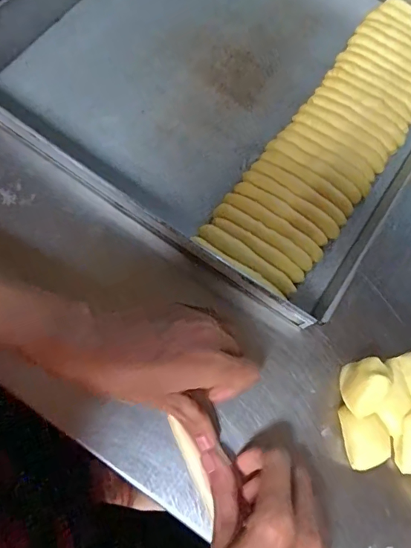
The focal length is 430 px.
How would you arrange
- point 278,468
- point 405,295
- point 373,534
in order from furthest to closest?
point 405,295 → point 373,534 → point 278,468

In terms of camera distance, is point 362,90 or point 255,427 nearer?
point 255,427

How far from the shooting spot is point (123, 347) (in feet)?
1.022

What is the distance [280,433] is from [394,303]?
163 mm

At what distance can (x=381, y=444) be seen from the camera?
350 mm

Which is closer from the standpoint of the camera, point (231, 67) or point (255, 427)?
point (255, 427)

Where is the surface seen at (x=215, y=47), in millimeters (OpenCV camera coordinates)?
(12, -258, 472)

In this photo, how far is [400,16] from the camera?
1.536 ft

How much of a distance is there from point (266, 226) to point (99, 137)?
19.0 cm

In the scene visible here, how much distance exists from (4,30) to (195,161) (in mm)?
224

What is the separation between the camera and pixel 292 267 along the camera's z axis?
398 mm

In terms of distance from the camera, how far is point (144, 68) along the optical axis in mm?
456

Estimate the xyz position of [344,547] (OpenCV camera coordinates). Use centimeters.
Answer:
(11.0, 21.3, 34.8)

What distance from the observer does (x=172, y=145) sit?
437 mm

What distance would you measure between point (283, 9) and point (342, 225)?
288 millimetres

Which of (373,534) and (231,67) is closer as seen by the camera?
(373,534)

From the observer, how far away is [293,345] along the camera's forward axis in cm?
39.0

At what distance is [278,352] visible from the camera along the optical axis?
0.386 m

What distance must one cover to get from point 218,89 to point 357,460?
0.381 m

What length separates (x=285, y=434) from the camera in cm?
36.9

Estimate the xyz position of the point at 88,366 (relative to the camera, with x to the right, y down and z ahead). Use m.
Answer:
(-0.081, 0.063, 0.311)

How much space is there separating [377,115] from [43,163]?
342 millimetres

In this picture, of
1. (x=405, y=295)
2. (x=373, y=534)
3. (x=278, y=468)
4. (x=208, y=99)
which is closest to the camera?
(x=278, y=468)
